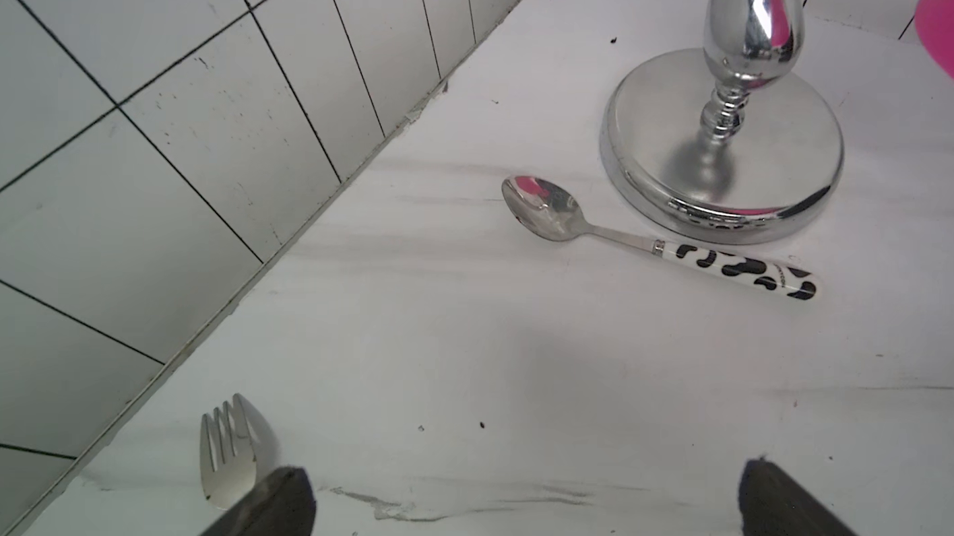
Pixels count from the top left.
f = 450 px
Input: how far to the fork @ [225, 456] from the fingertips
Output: 19.4 centimeters.
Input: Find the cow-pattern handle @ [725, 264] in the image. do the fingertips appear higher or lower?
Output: Lower.
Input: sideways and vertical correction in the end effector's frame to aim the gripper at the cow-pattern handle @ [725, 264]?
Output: 12.1 centimeters to the right / 4.4 centimeters down.
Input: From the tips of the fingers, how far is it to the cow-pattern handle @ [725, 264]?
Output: 20.0 centimeters.
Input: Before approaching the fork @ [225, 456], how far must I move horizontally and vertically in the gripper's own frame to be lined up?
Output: 13.8 centimeters to the left / 10.6 centimeters down.
